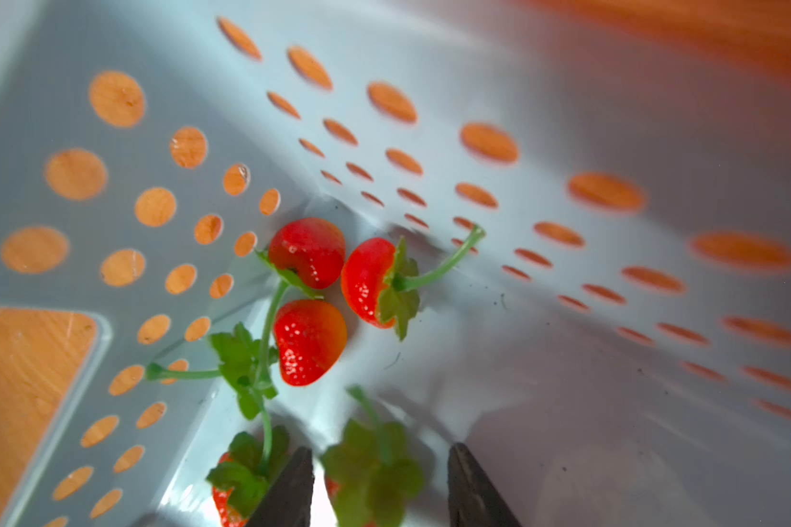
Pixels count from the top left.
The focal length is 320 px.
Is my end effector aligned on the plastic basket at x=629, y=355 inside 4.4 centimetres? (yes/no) no
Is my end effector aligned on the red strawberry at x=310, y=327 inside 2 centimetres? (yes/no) no
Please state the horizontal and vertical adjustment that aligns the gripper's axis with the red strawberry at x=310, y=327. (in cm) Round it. 2 left and 3 up
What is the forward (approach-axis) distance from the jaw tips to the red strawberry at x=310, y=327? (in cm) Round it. 2
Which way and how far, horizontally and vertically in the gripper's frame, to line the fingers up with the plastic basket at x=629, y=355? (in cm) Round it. 7 right and 3 up
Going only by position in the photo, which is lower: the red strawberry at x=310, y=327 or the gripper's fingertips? the gripper's fingertips
